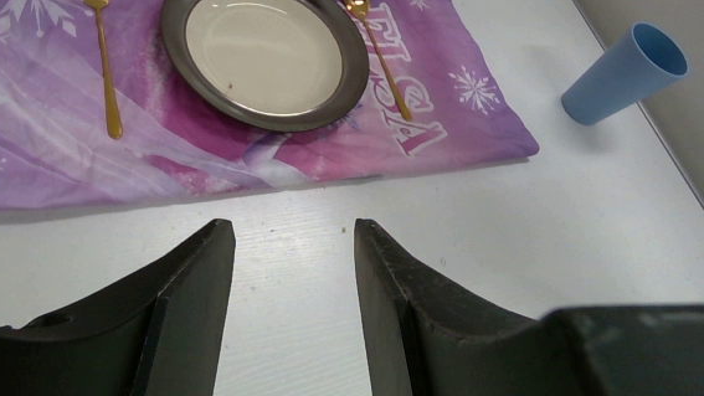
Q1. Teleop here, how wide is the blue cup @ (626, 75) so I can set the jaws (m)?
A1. approx. 0.072 m

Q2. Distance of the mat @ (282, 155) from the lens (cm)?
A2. approx. 45.9 cm

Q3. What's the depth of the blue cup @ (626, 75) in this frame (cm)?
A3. approx. 59.0 cm

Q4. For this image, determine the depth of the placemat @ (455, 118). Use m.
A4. approx. 0.575 m

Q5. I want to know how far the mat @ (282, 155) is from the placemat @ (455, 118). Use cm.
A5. approx. 23.4 cm

